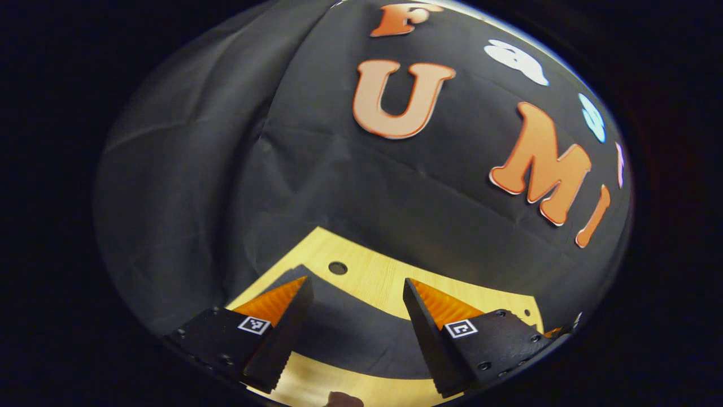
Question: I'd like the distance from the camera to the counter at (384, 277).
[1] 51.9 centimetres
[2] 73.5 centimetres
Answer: 1

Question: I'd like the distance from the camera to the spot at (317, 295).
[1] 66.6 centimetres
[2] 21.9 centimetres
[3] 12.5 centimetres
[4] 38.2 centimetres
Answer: 4

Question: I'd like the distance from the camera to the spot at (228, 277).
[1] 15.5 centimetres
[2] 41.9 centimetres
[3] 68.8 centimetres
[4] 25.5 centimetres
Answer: 3

